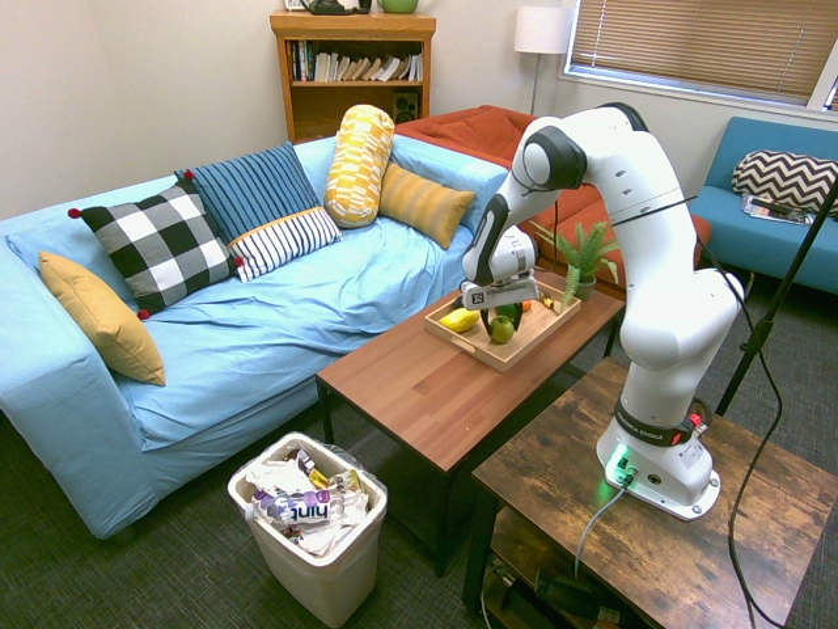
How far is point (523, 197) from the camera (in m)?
1.034
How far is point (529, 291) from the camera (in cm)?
137.5
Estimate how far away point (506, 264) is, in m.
1.187
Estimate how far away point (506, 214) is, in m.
1.056
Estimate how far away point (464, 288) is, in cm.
137.0
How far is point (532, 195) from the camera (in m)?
1.024
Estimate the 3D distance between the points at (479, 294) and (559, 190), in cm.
41.2
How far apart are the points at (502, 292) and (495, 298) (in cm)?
2.2
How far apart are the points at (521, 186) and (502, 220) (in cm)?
8.0
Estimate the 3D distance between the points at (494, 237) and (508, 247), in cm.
10.2
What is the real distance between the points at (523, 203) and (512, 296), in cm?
38.3
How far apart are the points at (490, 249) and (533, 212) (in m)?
0.124
